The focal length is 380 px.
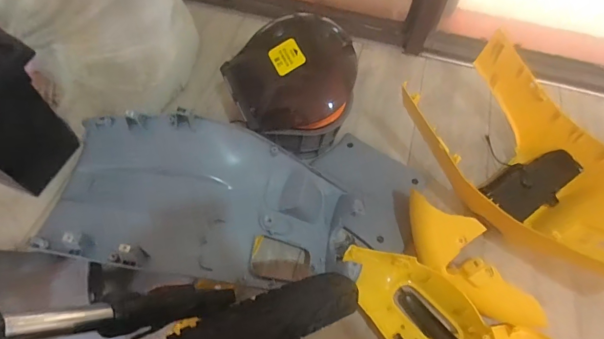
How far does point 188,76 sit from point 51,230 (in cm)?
54.5

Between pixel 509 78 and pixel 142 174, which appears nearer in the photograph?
pixel 142 174

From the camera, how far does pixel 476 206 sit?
813mm

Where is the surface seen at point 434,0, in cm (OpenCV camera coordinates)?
(36.3, -46.4, 103.2)

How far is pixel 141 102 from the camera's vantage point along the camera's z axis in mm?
951

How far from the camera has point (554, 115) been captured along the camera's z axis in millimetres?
861

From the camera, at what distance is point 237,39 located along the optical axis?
44.52 inches

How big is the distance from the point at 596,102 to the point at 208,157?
111.3cm

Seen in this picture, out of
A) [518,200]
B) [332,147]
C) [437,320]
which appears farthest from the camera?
[332,147]

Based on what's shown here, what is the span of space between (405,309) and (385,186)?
0.282 meters

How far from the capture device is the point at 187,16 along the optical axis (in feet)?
3.334

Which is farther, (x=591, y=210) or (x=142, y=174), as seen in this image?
(x=591, y=210)

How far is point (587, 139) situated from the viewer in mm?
835

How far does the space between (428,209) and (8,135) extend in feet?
2.724

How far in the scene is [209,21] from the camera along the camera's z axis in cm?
115.0

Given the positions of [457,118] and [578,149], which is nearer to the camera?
[578,149]

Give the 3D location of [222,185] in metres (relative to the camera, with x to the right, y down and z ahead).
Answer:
(-0.156, 0.032, 0.744)

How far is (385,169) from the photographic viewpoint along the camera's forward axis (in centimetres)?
92.7

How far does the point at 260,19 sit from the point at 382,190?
68.4 centimetres

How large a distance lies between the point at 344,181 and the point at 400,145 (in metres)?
0.186

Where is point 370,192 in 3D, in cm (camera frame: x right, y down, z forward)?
(16.4, 5.5, 90.7)

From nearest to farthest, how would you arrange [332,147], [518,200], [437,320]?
1. [437,320]
2. [518,200]
3. [332,147]

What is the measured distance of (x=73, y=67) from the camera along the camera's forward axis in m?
0.934
